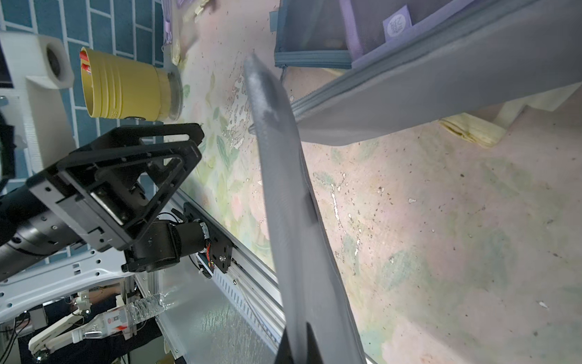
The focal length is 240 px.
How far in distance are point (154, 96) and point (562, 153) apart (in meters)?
0.595

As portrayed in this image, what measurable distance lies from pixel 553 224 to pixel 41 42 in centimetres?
39.1

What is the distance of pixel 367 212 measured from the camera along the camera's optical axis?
25.8cm

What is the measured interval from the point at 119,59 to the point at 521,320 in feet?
2.172

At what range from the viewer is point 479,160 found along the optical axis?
0.627ft

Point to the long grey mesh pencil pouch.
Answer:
[292, 197]

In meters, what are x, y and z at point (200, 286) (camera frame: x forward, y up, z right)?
(0.565, -0.241, -0.222)

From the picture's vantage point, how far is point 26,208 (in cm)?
18.6

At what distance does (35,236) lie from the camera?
19.7cm

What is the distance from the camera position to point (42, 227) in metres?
0.195

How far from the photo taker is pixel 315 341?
7.7cm

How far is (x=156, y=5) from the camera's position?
57.9 centimetres

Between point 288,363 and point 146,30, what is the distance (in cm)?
72.4

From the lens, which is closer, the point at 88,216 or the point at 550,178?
the point at 550,178

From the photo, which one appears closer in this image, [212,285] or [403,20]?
[403,20]

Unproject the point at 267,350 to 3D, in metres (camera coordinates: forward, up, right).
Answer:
(0.402, -0.280, -0.042)

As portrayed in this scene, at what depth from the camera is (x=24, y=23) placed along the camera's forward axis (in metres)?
0.449

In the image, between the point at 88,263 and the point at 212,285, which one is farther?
the point at 212,285
